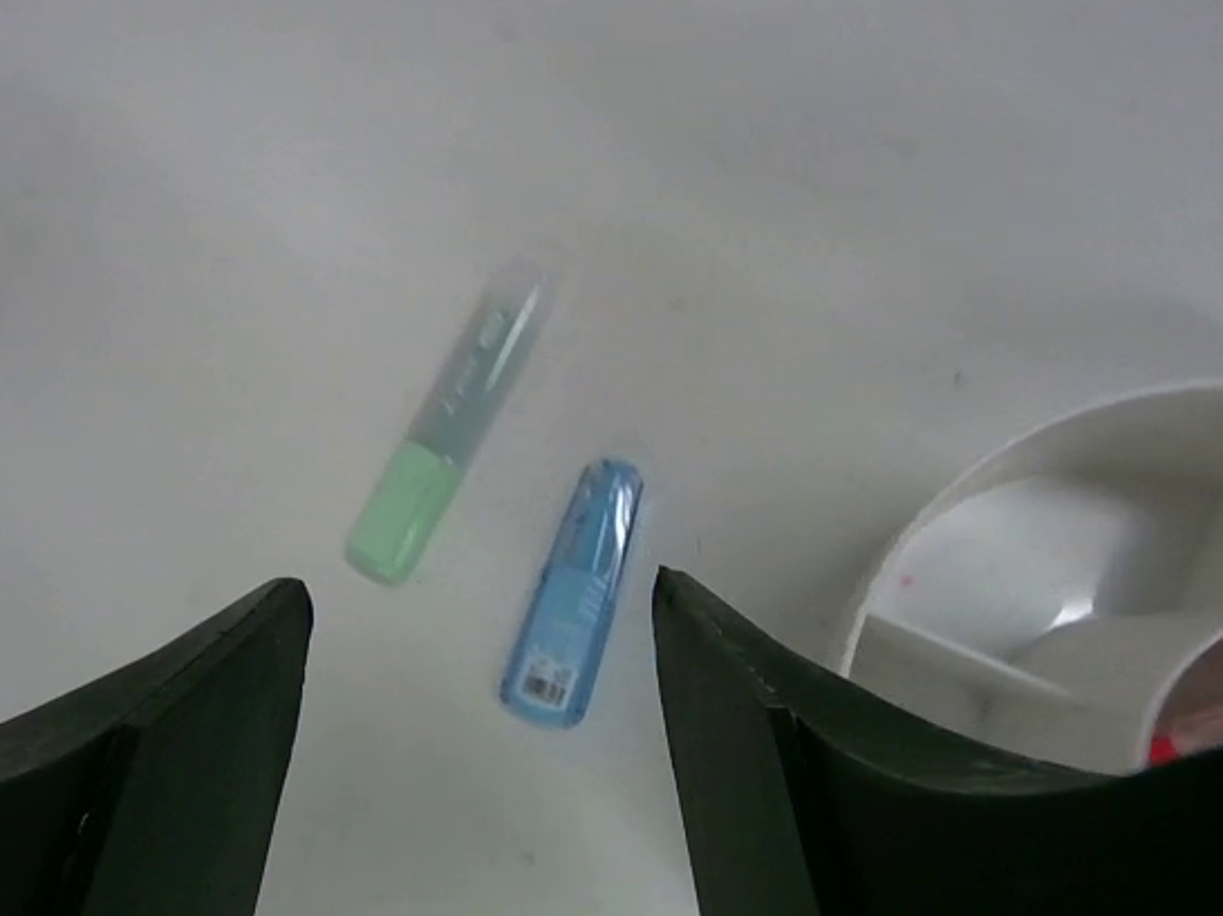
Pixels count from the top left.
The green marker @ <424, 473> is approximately 22 millimeters in width.
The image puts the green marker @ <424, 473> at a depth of 290 millimeters.
